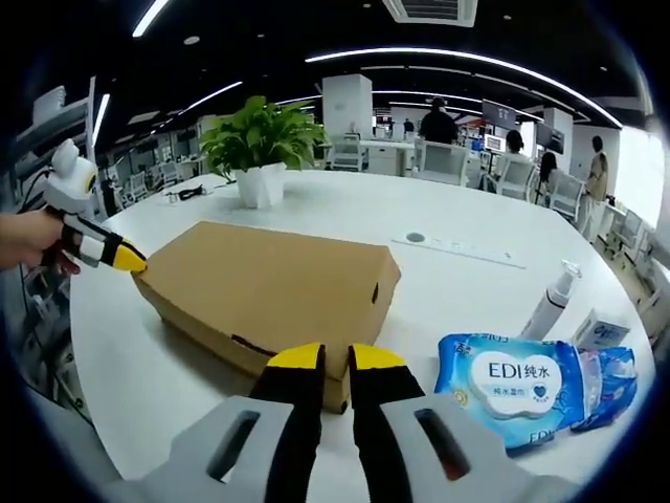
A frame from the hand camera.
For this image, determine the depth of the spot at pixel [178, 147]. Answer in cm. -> 496.7 centimeters
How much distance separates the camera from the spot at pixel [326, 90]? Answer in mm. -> 4632 millimeters
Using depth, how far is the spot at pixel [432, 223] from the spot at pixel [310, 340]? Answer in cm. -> 45.6 centimeters
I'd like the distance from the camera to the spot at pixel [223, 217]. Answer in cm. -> 59.3 centimeters
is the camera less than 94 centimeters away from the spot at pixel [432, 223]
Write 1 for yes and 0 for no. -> 1
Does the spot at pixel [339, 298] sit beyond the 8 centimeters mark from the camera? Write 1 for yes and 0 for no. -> 1
